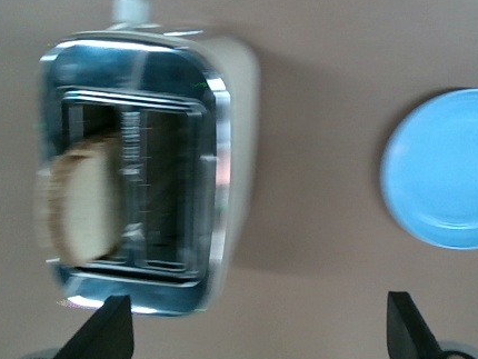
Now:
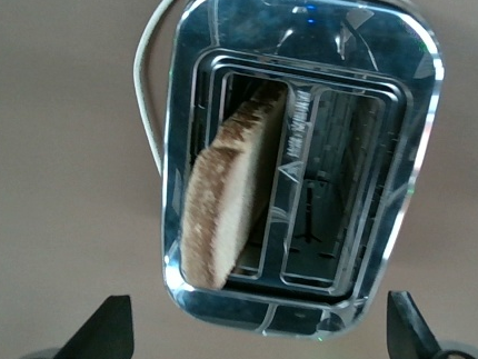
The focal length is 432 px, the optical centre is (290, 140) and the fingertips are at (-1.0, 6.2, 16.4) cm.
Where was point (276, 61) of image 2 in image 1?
[108, 92]
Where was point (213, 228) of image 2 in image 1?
[61, 211]
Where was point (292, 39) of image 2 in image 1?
[112, 75]
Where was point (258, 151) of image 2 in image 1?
[112, 161]
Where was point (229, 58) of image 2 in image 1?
[78, 92]
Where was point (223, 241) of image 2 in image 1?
[79, 226]
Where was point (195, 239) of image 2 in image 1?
[45, 220]
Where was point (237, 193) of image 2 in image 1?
[90, 190]
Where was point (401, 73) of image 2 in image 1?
[193, 94]
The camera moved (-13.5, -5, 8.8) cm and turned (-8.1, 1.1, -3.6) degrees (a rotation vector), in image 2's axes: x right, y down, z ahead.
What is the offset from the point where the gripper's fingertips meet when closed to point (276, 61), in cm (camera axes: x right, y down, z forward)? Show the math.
Same point in image 1: (108, 92)
Lens distortion: small
Without the rotation = (108, 92) rotated by (8.1, -1.1, 3.6) degrees = (98, 16)
Parallax in x = 98 − 276 = -178 px
Pixels from centre = 98 − 290 = -192 px
Depth = (focal length × move right − pixels from centre × move ahead) / parallax = (432 × (-13.5) − (-192) × 8.8) / (-178) = (-5832 − (-1689.6)) / (-178) = -4142.4 / (-178) = 23.3 cm
Right of the camera = (x − centre x) × depth / focal length = (276 − 290) × 23.3 / 432 = -0.8 cm
Down from the camera = (y − centre y) × depth / focal length = (61 − 140) × 23.3 / 432 = -4.3 cm
Offset = (right, down, depth) − fingertips = (-0.8, -4.3, 23.3) − (-1.0, 6.2, 16.4) = (0.2, -10.5, 6.9) cm
Between the fingers? no
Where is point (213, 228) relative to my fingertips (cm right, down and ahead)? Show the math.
Same point in image 1: (61, 211)
Lens distortion: small
Without the rotation = (61, 211) rotated by (8.1, -1.1, 3.6) degrees = (51, 135)
Parallax in x = 51 − 213 = -162 px
Pixels from centre = 51 − 290 = -239 px
Depth = (focal length × move right − pixels from centre × move ahead) / parallax = (432 × (-13.5) − (-239) × 8.8) / (-162) = (-5832 − (-2103.2)) / (-162) = -3728.8 / (-162) = 23.0 cm
Right of the camera = (x − centre x) × depth / focal length = (213 − 290) × 23.0 / 432 = -4.1 cm
Down from the camera = (y − centre y) × depth / focal length = (228 − 140) × 23.0 / 432 = 4.7 cm
Offset = (right, down, depth) − fingertips = (-4.1, 4.7, 23.0) − (-1.0, 6.2, 16.4) = (-3.1, -1.5, 6.6) cm
Between the fingers? no
